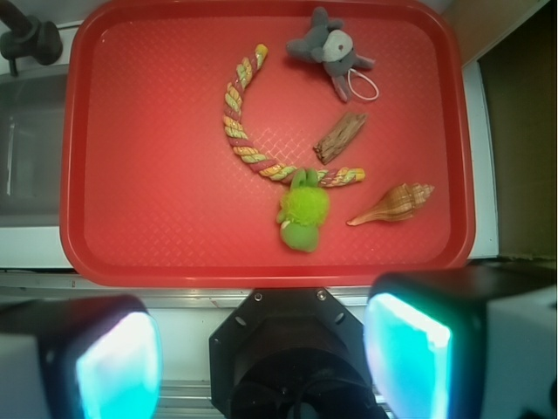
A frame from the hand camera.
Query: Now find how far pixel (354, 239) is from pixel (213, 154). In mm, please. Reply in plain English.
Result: The direct distance between pixel (213, 154) and pixel (354, 239) works out to 166 mm.
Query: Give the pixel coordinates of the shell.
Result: (398, 202)
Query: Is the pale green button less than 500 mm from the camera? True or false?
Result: I can't tell, because I don't see any pale green button.
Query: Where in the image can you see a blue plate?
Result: I can't see the blue plate here.
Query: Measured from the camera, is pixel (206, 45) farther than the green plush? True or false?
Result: true
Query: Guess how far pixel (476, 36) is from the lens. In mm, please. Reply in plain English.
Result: The distance between the camera and pixel (476, 36) comes out to 263 mm.
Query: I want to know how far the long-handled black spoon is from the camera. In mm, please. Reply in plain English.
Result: I'd need a view that shows the long-handled black spoon, and this one doesn't.
